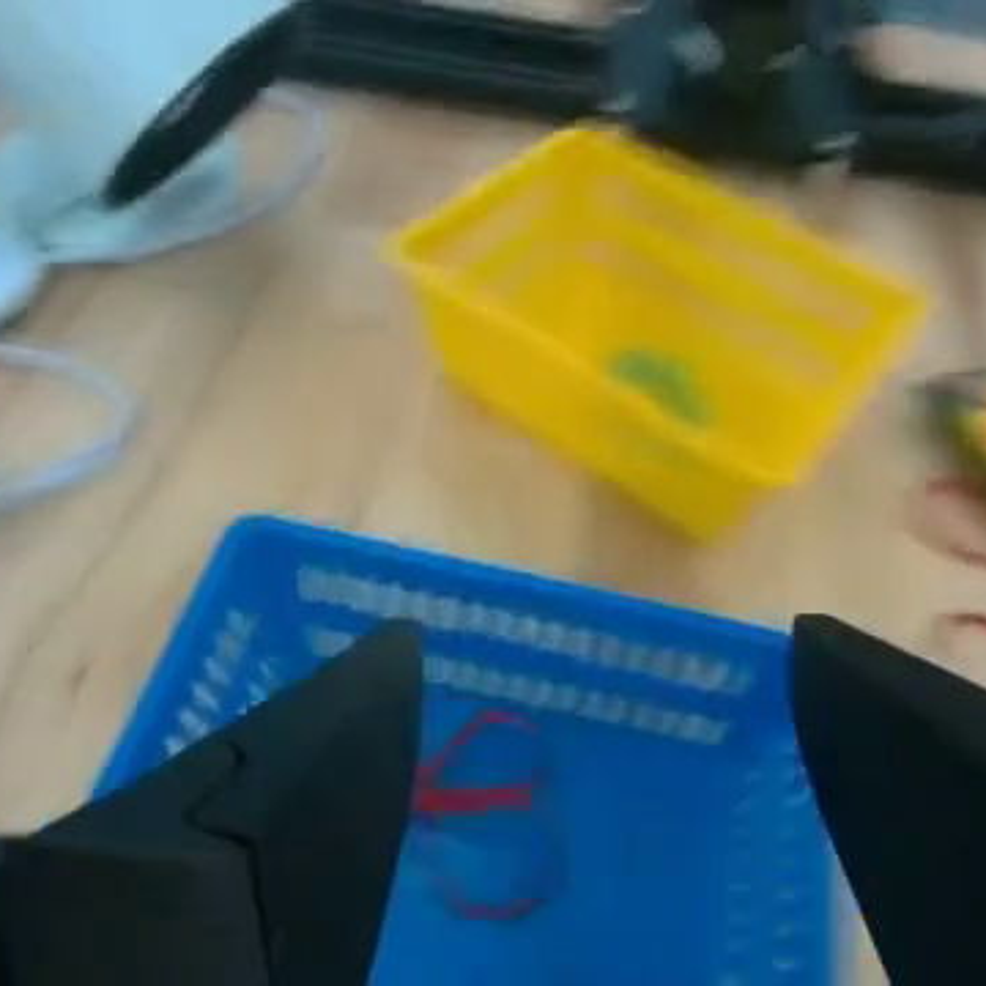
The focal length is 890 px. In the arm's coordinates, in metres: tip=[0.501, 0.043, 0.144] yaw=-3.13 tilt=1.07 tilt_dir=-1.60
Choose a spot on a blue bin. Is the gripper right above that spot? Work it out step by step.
Blue bin: at (480, 751)
Where the gripper would land: (533, 960)
Gap right in the image: about -0.015 m
Gap up in the image: about 0.052 m
Image right, in the arm's axes = (cos(yaw), sin(yaw)) = (cos(-3.13), sin(-3.13)) = (-1.000, -0.012)
Image up, in the arm's axes = (-sin(yaw), cos(yaw)) = (0.012, -1.000)
Move = gap right * image right + gap up * image up = -0.015 * (-1.000, -0.012) + 0.052 * (0.012, -1.000) = (0.016, -0.052) m
New position = tip + move = (0.501, 0.043) + (0.016, -0.052) = (0.517, -0.009) m
Distance to move = sqrt(0.016^2 + (-0.052)^2) = 0.054 m
Lined up (within 0.02 m)? 0.054 >= 0.02, so no
